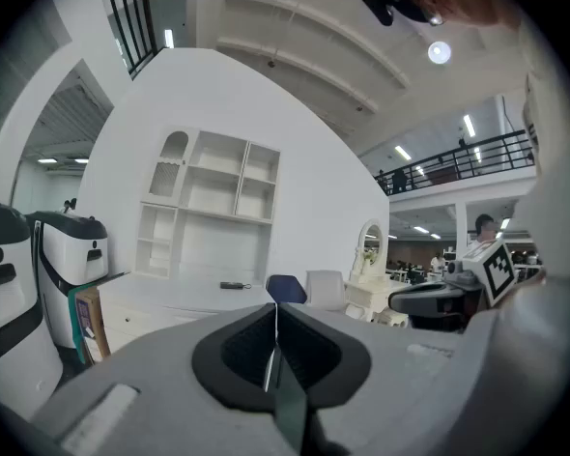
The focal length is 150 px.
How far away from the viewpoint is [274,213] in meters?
1.122

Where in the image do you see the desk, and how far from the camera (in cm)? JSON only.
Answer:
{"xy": [181, 297], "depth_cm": 63.0}

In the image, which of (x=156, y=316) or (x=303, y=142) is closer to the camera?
(x=156, y=316)

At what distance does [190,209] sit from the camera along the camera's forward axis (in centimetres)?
90.1

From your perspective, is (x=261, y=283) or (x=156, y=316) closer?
(x=156, y=316)

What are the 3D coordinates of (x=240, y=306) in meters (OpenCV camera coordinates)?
(-0.234, 0.416, 0.689)

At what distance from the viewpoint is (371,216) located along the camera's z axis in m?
1.926

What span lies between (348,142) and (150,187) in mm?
6401

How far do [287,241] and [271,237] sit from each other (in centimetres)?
32.2

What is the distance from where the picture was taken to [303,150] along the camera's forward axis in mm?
1547

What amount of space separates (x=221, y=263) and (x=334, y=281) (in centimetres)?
118.8

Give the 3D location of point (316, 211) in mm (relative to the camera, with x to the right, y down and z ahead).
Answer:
(337, -182, 1547)

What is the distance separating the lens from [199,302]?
0.625 metres

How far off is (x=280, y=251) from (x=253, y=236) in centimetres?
29.6

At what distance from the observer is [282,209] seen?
4.587ft

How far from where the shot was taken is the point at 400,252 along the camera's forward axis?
6.594m

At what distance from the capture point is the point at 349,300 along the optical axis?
58.34 inches

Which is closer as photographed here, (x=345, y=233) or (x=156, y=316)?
(x=156, y=316)
